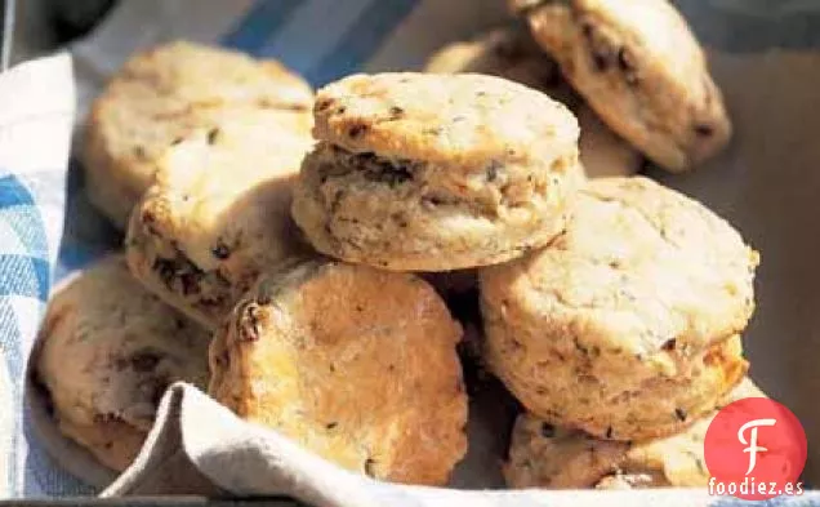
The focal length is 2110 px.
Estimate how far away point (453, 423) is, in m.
0.494
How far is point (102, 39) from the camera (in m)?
0.652
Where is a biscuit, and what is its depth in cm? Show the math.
Position in the image: (435, 172)
Edges: (298, 182), (576, 161)
Apparent size = √((576 - 298)² + (182 - 161)²) = 279 px
Actual size ≈ 6.3 cm
Distance from the camera = focal length × actual size / apparent size = 2110 × 6.3 / 279 = 47.6 cm
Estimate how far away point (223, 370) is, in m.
0.481
